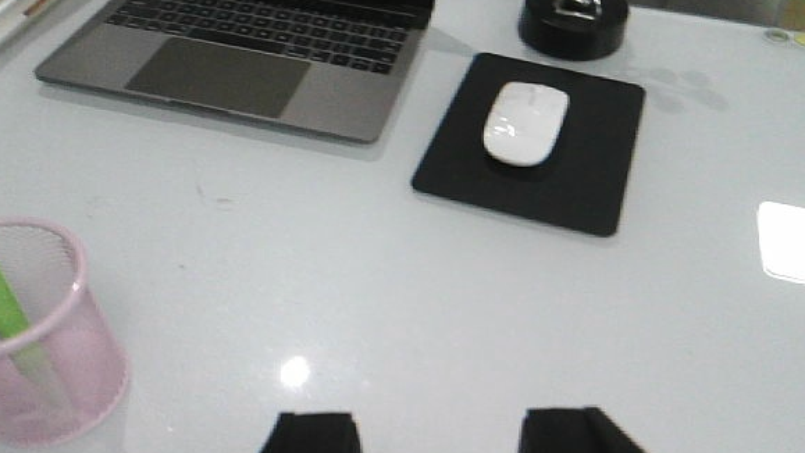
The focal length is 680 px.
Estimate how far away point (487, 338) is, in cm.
44.6
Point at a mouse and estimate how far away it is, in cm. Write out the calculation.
Location: (529, 111)
Opposite edges: (490, 111), (557, 135)
Span in the image = sqrt((557 - 490)^2 + (135 - 111)^2) = 71 px
Real span: about 5.8 cm
Distance = focal length * real span / span in the image = 680 * 5.8 / 71 = 55.5 cm
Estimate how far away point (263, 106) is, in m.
0.574
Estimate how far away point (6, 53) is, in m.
0.618
